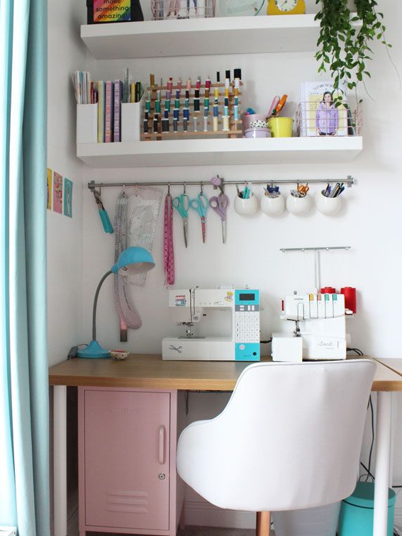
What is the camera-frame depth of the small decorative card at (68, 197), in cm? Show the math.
Edges: (68, 179), (67, 217)
Actual size across the view ~ 16.4 cm
Size in pixels = sqrt((68 - 67)**2 + (217 - 179)**2) = 38 px
Focal length ~ 550 px
Depth = focal length * actual size / size in pixels = 550 * 16.4 / 38 = 237.4 cm
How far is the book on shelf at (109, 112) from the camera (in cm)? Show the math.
Edges: (109, 81), (108, 142)
Actual size across the view ~ 26.7 cm
Size in pixels = sqrt((109 - 108)**2 + (142 - 81)**2) = 61 px
Depth = focal length * actual size / size in pixels = 550 * 26.7 / 61 = 240.7 cm
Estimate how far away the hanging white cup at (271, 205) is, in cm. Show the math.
Edges: (260, 205), (285, 205)
Actual size across the view ~ 11.3 cm
Size in pixels = 285 - 260 = 25 px
Depth = focal length * actual size / size in pixels = 550 * 11.3 / 25 = 248.6 cm
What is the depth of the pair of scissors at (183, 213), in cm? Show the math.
Edges: (173, 197), (187, 246)
Actual size across the view ~ 23.4 cm
Size in pixels = sqrt((187 - 173)**2 + (246 - 197)**2) = 51 px
Depth = focal length * actual size / size in pixels = 550 * 23.4 / 51 = 252.4 cm
